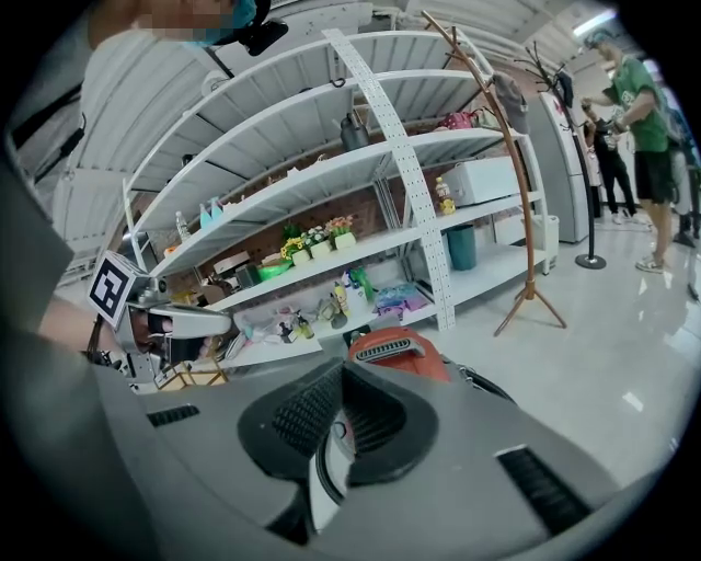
Is the distance from the camera to the spot at pixel (319, 302) smaller than the distance from the camera to the spot at pixel (409, 312)?
No.
Please report the distance between the lens and the spot at pixel (456, 334). In inches, please. Round it.
31 inches.
Quick one: depth of the spot at pixel (402, 348) in inches? Round it.
11 inches.
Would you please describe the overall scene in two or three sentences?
This is a wide, fisheye view of an indoor room with large white metal shelves holding potted flowers, bottles, toys and other household items. Coat stands are placed near the shelves on a shiny, pale floor, and a few people are standing on the right. Dark gripper jaws fill the lower part of the view, and another person is partly visible at the top left.
If I'm looking through this camera, how far away is the spot seen at (394, 354) in inches? Round it.
11 inches.
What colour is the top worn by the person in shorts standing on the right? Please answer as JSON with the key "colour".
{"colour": "green"}
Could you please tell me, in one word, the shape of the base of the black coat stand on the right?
Round
